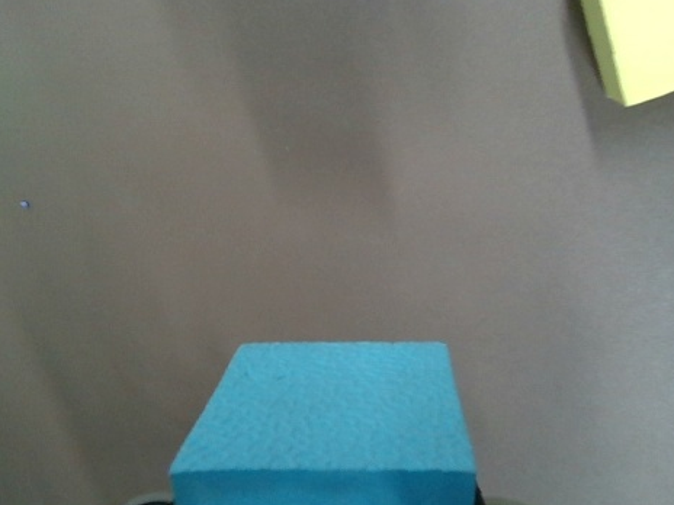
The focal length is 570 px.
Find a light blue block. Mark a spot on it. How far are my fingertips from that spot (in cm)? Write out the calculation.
Where the fingertips would meet: at (339, 484), depth: about 16.4 cm
Light blue block: at (323, 472), depth: about 10.3 cm
Ahead = object depth - fingertip depth = 10.3 - 16.4 = -6.1 cm
Right of the fingertips: about 0.1 cm
Down from the fingertips: about -2.5 cm
Total distance = sqrt(ahead^2 + right^2 + down^2) = sqrt((-6.1)^2 + 0.1^2 + (-2.5)^2) = 6.6 cm
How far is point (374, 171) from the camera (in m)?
0.30
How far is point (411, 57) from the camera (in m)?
0.28
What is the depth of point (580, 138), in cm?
26.9
